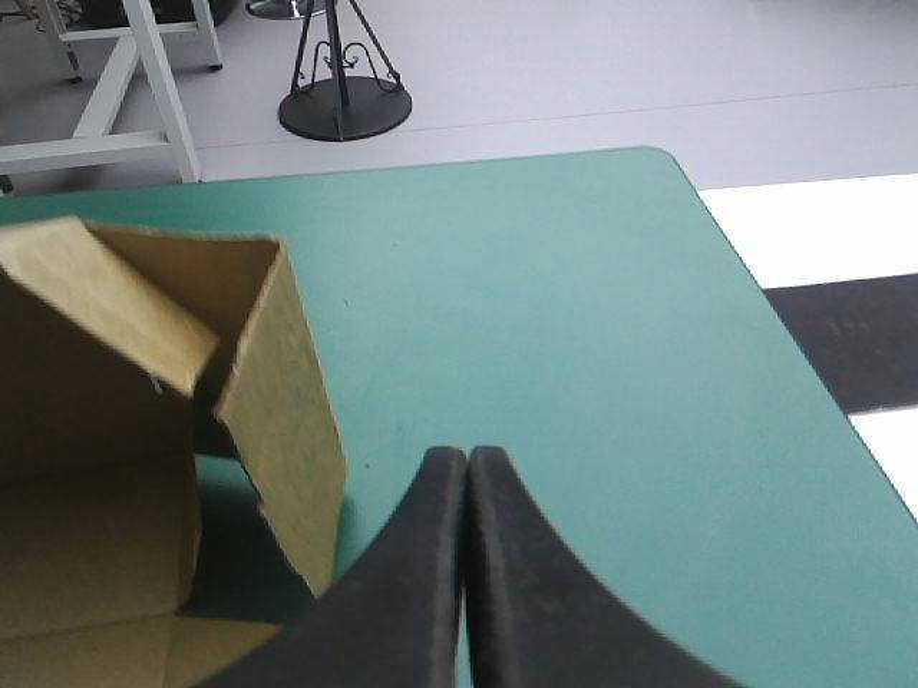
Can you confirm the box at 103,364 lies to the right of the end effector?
No.

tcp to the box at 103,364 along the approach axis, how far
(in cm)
25

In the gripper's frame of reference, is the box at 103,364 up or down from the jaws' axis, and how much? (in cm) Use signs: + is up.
-9

